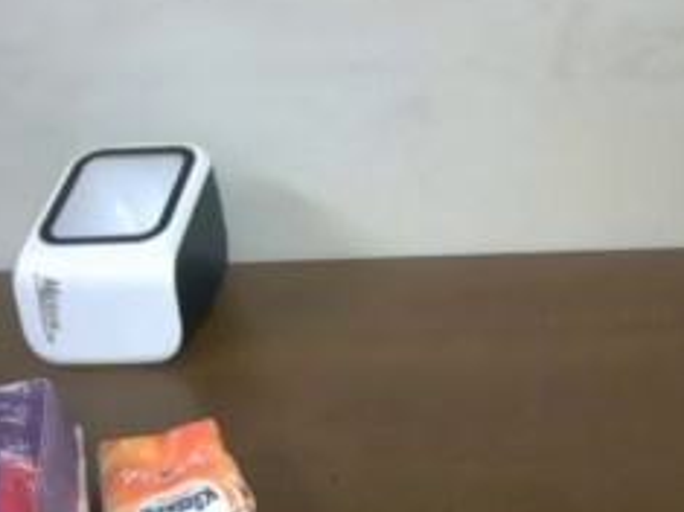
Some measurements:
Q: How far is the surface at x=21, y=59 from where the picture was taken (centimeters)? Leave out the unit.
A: 65.6
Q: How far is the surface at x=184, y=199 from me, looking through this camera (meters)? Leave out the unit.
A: 0.570
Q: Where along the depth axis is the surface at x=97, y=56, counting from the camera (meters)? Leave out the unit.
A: 0.644
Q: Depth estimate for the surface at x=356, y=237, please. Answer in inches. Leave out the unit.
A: 25.8
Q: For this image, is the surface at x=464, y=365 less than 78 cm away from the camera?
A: Yes.
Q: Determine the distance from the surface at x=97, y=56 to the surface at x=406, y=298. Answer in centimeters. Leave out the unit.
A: 24.5
